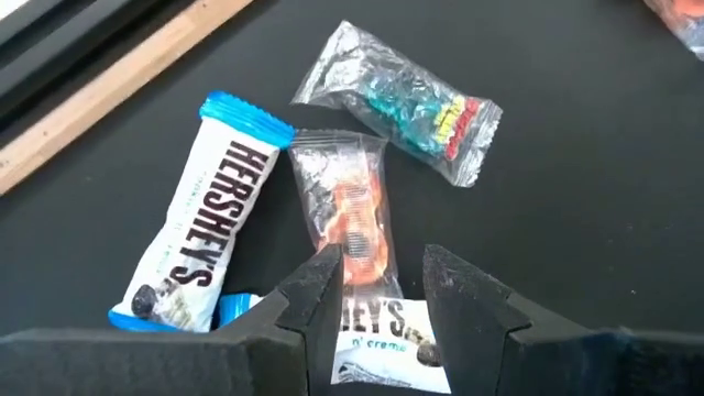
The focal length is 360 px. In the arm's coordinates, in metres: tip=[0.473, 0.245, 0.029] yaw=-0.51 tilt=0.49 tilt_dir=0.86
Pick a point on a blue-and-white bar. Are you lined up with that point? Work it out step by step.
Blue-and-white bar: at (209, 242)
Spot straight below the gripper: (375, 260)
Offset right in the picture ≈ -0.058 m
Offset up in the picture ≈ 0.008 m
Picture right, in the arm's axes = (cos(yaw), sin(yaw)) = (cos(-0.51), sin(-0.51)) = (0.873, -0.488)
Picture up, in the arm's axes = (-sin(yaw), cos(yaw)) = (0.488, 0.873)
Move = offset right * picture right + offset up * picture up = -0.058 * (0.873, -0.488) + 0.008 * (0.488, 0.873) = (-0.047, 0.035) m
Target = tip + move = (0.473, 0.245) + (-0.047, 0.035) = (0.426, 0.280) m
Length of the move = sqrt((-0.047)^2 + 0.035^2) = 0.059 m
Lined up (within 0.02 m)? 0.059 >= 0.02, so no
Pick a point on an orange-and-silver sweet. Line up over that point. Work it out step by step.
Orange-and-silver sweet: at (351, 215)
Spot straight below the gripper: (375, 260)
Offset right in the picture ≈ -0.009 m
Offset up in the picture ≈ 0.018 m
Picture right, in the arm's axes = (cos(yaw), sin(yaw)) = (cos(-0.51), sin(-0.51)) = (0.873, -0.488)
Picture up, in the arm's axes = (-sin(yaw), cos(yaw)) = (0.488, 0.873)
Move = offset right * picture right + offset up * picture up = -0.009 * (0.873, -0.488) + 0.018 * (0.488, 0.873) = (0.001, 0.020) m
Target = tip + move = (0.473, 0.245) + (0.001, 0.020) = (0.474, 0.265) m
Length of the move = sqrt(0.001^2 + 0.020^2) = 0.02002 m
Already lined up (within 0.02 m)? 0.02002 >= 0.02, so no
